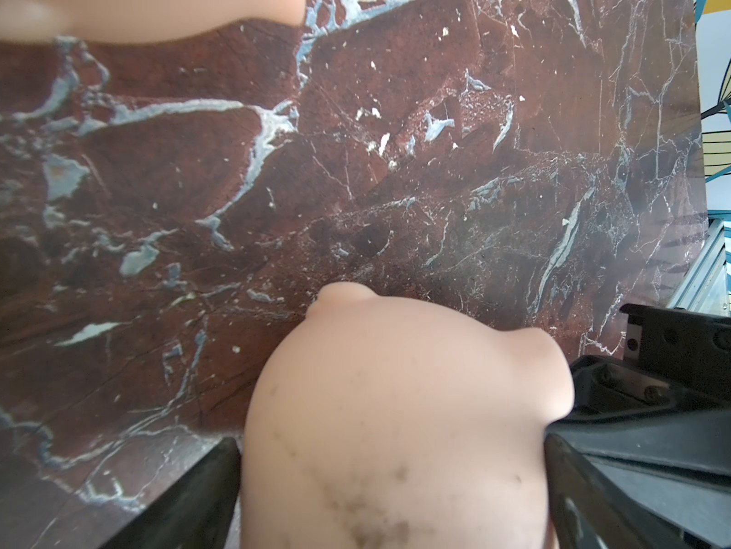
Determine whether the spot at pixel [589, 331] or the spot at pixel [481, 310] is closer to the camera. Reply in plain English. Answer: The spot at pixel [481, 310] is closer to the camera.
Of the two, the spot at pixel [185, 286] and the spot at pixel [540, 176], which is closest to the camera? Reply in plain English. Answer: The closer one is the spot at pixel [185, 286].
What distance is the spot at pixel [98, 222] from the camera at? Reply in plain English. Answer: The camera is 11.4 centimeters from the spot at pixel [98, 222].
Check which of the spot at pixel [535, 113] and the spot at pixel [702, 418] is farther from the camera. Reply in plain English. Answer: Farther: the spot at pixel [535, 113]
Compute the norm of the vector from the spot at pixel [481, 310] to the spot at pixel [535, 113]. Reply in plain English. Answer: Looks like 14.3 centimeters.
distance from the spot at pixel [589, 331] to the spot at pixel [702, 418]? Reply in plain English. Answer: Somewhere around 20.6 centimeters.
